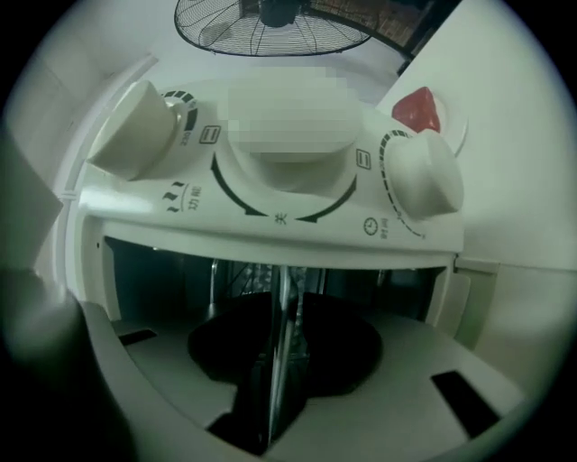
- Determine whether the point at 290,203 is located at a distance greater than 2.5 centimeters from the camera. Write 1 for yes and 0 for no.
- 1
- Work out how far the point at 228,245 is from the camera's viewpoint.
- 4.6 centimeters
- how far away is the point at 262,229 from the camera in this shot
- 4.3 centimeters
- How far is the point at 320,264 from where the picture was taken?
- 5.1 centimeters
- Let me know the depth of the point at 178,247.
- 4.4 centimeters
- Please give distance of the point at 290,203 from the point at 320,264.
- 2.6 centimeters
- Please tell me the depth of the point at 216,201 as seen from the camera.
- 4.1 centimeters
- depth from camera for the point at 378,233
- 4.2 centimeters
